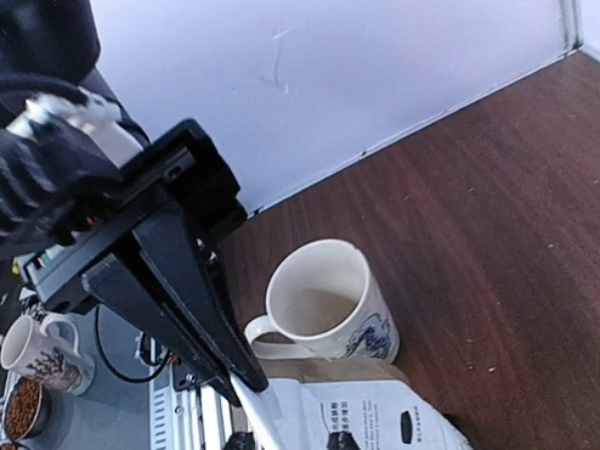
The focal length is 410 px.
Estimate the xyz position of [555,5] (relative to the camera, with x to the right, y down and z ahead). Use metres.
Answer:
(0.437, -0.371, 0.540)

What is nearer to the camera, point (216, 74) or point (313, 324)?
point (313, 324)

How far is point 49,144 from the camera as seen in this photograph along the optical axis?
0.076 m

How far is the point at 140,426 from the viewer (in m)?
0.487

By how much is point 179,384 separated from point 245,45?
1.522ft

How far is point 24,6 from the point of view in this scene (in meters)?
0.117

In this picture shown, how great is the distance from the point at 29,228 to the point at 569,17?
78.2 cm

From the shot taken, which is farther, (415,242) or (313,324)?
(415,242)

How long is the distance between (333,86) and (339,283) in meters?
0.333

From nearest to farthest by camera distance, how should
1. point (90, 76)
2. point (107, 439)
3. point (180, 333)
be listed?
point (180, 333) → point (90, 76) → point (107, 439)

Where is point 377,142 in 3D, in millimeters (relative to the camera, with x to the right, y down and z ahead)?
(128, -136, 667)

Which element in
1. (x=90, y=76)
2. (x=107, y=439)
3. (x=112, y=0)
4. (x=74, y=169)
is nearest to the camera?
(x=74, y=169)

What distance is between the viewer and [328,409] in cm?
17.6

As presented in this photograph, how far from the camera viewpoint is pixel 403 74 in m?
0.594

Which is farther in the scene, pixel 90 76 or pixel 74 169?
pixel 90 76

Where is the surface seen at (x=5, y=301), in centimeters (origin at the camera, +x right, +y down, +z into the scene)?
(-230.1, 59.3, 261.8)

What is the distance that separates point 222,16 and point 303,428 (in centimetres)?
50.3

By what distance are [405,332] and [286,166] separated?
351 millimetres

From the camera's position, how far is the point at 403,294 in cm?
45.0

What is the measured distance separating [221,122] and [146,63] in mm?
143

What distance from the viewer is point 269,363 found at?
182 mm

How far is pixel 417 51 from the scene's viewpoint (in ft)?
1.877

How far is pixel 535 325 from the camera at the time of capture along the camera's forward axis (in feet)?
1.171
